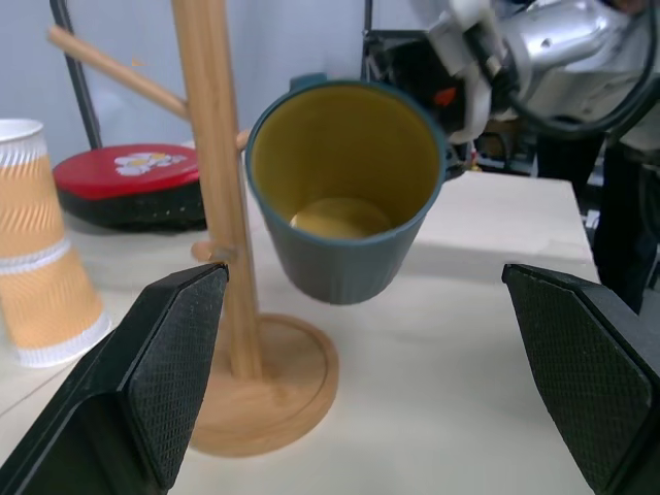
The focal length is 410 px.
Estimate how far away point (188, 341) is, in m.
0.076
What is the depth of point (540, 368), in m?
0.084
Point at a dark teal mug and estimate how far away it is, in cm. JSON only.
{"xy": [333, 198], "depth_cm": 24.5}
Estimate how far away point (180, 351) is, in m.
0.073
